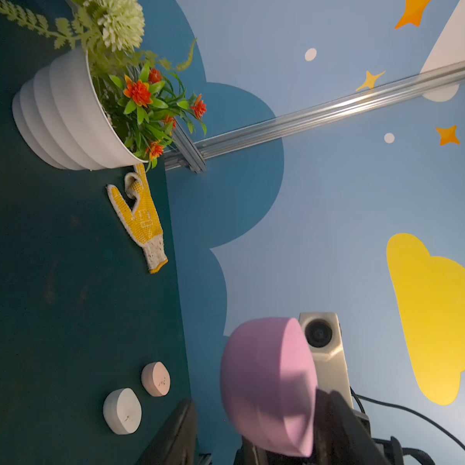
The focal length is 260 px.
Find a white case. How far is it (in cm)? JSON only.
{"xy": [122, 412], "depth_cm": 34.2}
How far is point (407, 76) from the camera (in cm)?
63.2
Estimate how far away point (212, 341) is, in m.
0.653
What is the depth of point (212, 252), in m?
0.686
